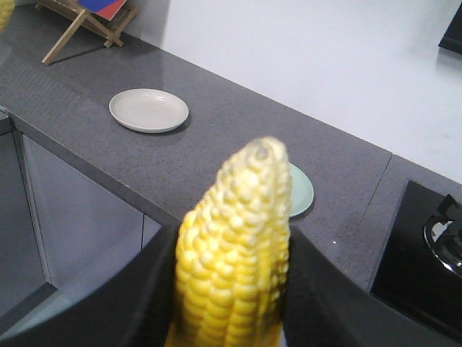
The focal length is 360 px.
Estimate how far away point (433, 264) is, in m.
0.706
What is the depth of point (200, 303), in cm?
9.7
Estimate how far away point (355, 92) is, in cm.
101.1
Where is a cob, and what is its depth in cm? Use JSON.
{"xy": [232, 267], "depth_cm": 9.7}
